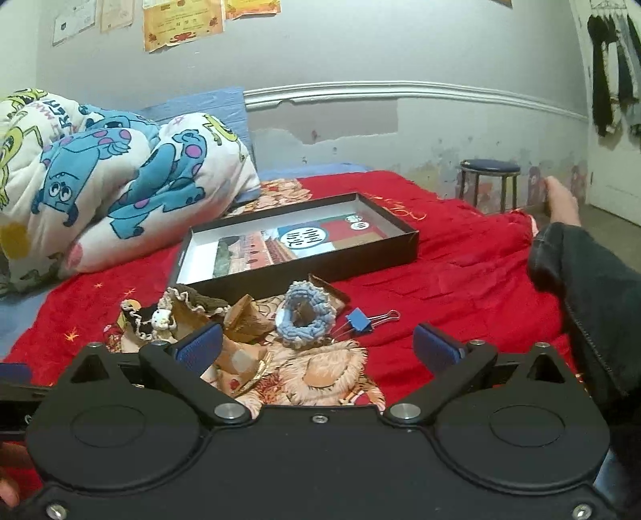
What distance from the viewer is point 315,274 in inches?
13.84

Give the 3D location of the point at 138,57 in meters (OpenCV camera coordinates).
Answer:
(-0.813, -0.874, 0.949)

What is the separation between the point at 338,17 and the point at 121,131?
112.7cm

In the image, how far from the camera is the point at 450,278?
1.079 feet

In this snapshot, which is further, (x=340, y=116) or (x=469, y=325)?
(x=340, y=116)

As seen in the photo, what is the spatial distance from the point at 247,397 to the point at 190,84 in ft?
4.289

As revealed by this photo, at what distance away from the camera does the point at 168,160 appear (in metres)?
0.511

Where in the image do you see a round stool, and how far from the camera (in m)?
(488, 168), 1.101 m

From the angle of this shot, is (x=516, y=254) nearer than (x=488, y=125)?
Yes

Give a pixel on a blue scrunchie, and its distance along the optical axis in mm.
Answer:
[306,320], 286 mm

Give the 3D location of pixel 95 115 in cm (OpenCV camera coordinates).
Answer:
(-61.6, -37.7, 58.9)

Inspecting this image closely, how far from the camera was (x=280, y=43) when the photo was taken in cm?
108.8

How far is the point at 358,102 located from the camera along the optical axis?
126.9cm

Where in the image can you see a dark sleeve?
(580,288)

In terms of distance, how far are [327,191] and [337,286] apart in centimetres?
42.0

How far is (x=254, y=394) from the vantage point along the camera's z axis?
0.219 m

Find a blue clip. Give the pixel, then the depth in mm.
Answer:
[360, 320], 272 mm

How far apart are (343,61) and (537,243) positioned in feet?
4.067

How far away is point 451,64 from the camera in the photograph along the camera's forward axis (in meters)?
1.273

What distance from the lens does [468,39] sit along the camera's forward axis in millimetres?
1225

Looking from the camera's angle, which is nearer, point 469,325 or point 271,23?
point 469,325
